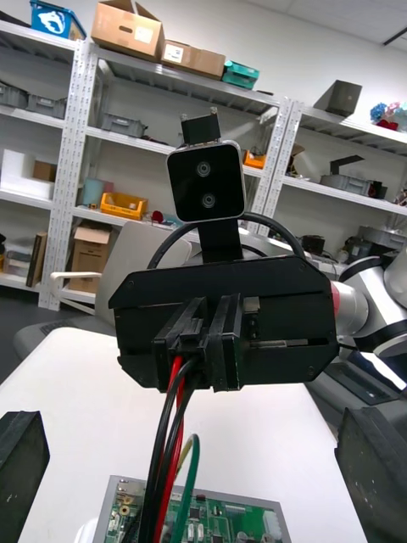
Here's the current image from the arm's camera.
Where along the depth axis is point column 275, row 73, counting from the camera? 97.1 in
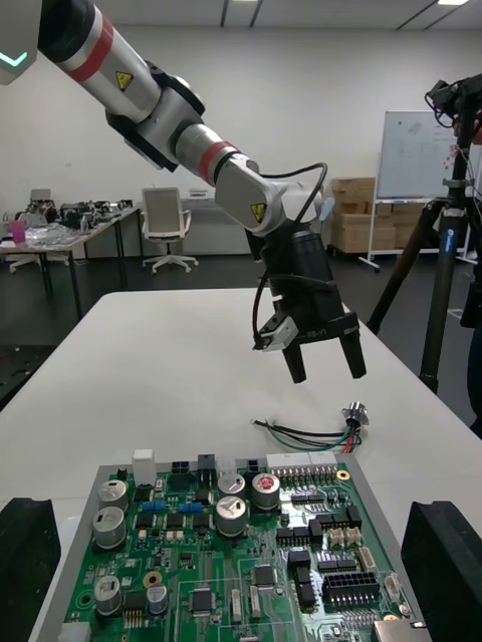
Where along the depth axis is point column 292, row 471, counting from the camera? 10.9 in
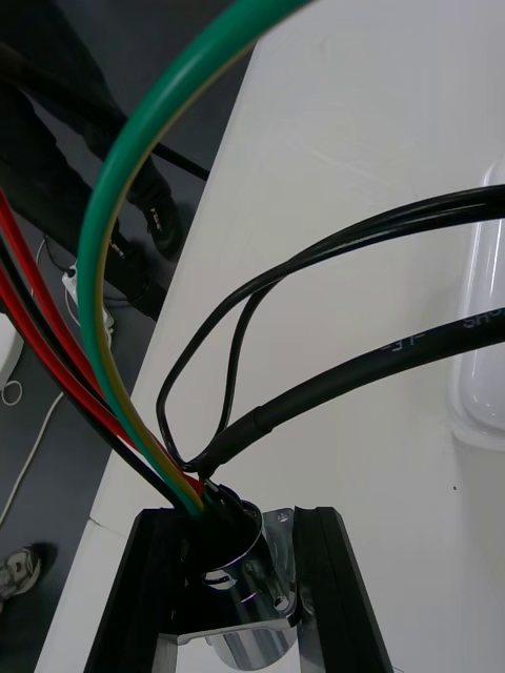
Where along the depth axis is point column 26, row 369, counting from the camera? 45.5 in
